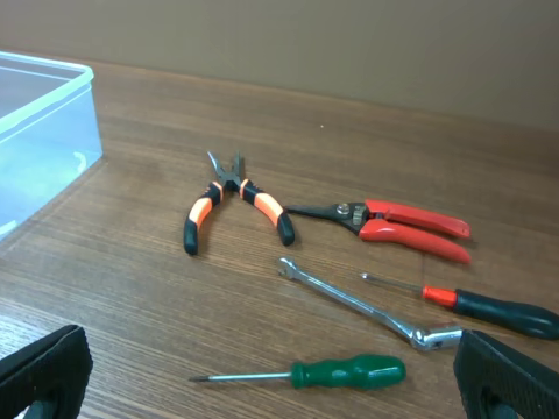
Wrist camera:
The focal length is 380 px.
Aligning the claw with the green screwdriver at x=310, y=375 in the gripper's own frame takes 2cm to the right and 12cm down.
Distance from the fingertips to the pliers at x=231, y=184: 31cm.
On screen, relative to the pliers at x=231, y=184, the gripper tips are lower.
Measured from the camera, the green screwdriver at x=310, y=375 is 24cm away.
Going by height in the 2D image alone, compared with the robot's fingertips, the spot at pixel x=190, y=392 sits lower.
